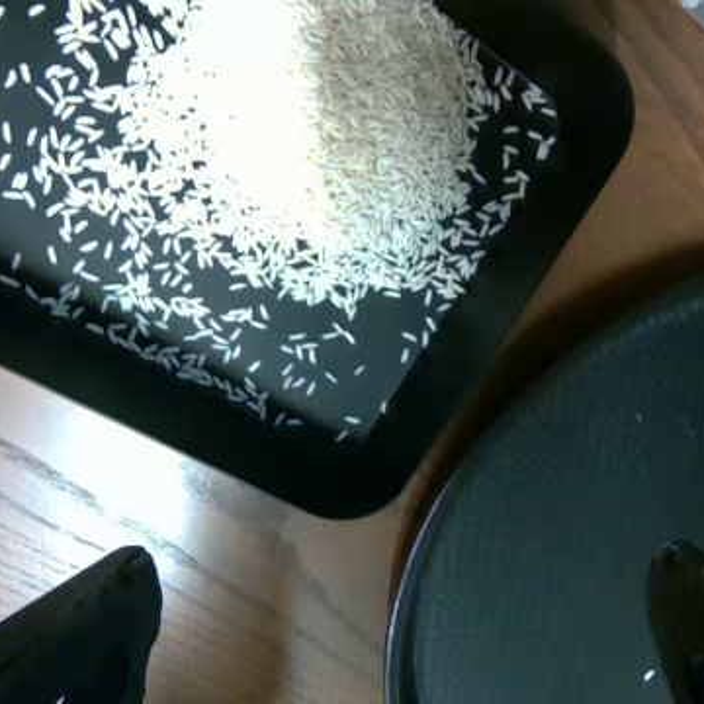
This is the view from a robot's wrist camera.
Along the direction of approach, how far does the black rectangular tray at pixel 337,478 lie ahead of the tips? 13 centimeters.
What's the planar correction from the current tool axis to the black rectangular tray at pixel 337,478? Left 3 centimeters; down 8 centimeters.
